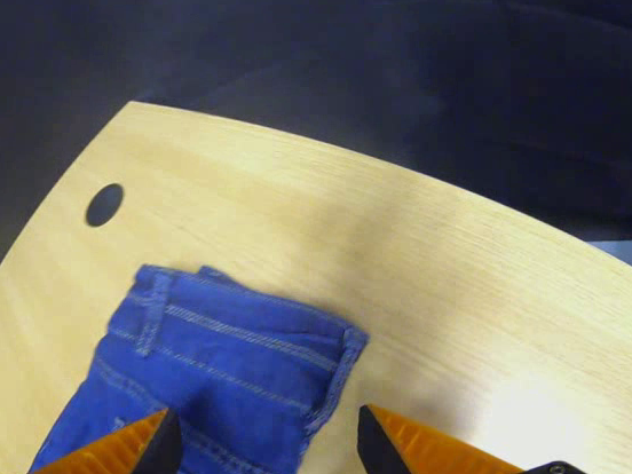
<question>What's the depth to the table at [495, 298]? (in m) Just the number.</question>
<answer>0.199</answer>
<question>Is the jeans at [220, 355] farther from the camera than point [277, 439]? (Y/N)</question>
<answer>Y</answer>
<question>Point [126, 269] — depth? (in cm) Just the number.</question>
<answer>29.3</answer>
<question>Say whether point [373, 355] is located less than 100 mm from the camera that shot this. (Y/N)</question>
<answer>N</answer>
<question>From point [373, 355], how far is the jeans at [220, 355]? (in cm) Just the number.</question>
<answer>9.8</answer>
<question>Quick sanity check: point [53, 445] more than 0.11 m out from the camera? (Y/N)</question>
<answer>Y</answer>
